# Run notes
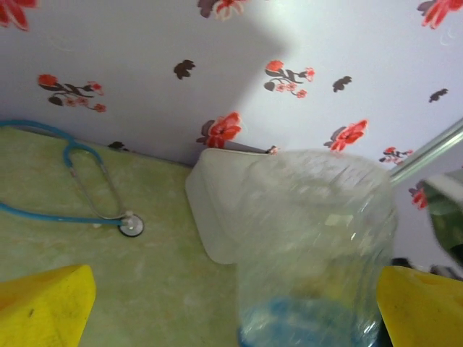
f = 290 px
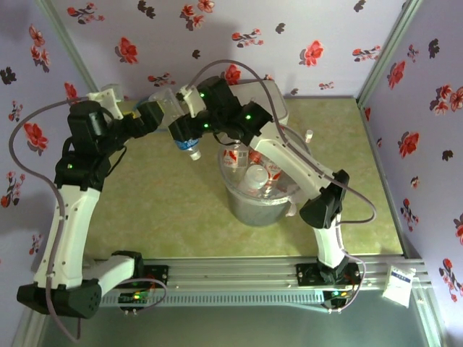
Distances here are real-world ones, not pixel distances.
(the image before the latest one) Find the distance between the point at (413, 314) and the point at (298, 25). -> 51.8 centimeters
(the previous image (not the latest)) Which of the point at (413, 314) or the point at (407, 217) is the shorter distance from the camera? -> The point at (413, 314)
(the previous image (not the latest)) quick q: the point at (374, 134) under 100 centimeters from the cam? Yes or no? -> Yes
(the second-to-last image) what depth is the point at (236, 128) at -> 65.2 centimeters
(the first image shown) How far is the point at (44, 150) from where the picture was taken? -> 51.9 centimeters
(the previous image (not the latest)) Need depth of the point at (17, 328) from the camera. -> 6.3 centimeters
